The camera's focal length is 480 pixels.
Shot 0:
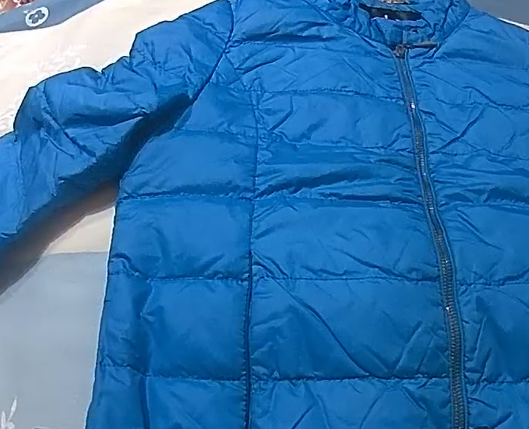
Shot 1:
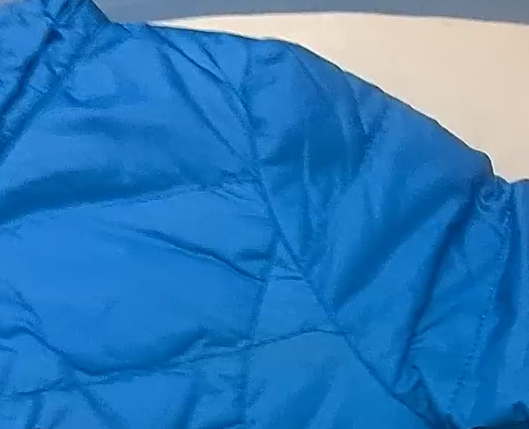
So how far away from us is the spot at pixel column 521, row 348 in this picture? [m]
0.123 metres from the camera.

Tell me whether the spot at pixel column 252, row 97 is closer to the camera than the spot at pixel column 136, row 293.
no

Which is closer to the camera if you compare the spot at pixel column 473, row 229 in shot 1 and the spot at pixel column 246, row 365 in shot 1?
The spot at pixel column 246, row 365 in shot 1, it seems.

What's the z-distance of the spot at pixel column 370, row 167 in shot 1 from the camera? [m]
Close to 0.177 metres.

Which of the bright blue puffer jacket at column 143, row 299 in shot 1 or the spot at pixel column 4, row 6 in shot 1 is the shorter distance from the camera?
The bright blue puffer jacket at column 143, row 299 in shot 1, I think.

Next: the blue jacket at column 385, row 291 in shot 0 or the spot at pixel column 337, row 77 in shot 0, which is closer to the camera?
The blue jacket at column 385, row 291 in shot 0 is closer.

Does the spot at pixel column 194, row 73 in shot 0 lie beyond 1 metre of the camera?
no

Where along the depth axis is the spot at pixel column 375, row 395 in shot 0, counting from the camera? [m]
Roughly 0.254 metres.

